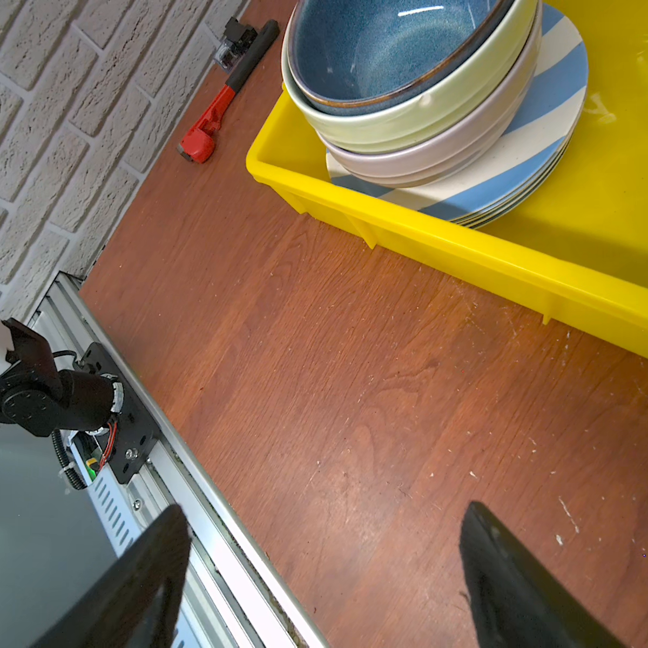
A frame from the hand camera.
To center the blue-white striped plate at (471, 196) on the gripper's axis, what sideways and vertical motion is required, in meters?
Move the gripper 0.111 meters to the right and 0.041 meters up.
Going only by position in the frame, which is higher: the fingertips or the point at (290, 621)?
The fingertips are higher in the frame.
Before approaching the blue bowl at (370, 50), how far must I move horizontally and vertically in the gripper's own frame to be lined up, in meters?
The in-plane displacement from the gripper axis to the blue bowl at (370, 50) amounts to 0.039 meters to the right and 0.131 meters up.
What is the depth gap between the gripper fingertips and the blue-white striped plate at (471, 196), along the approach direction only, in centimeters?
Around 20.9 centimeters to go.
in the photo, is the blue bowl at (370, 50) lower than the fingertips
No.
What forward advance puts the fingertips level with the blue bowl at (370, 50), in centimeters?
26.1 centimeters or so.
